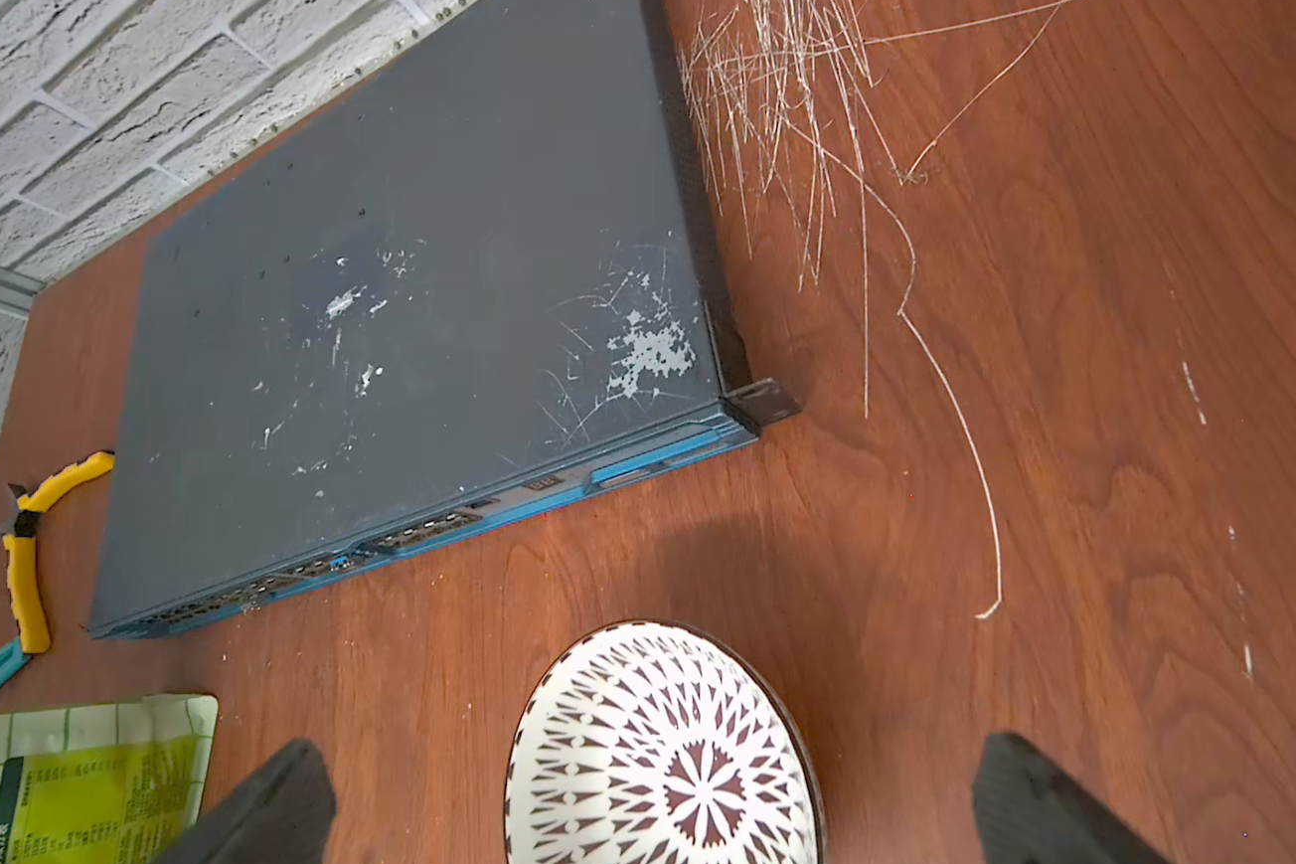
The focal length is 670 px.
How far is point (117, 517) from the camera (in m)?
0.45
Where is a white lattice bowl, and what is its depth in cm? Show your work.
Location: (662, 803)
Edge pixels: (505, 813), (818, 813)
Size in pixels = 818 - 505 = 313 px
Real size ≈ 11.1 cm
Depth = focal length * real size / size in pixels = 670 * 11.1 / 313 = 23.8 cm
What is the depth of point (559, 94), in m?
0.36
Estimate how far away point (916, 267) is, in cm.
28.8
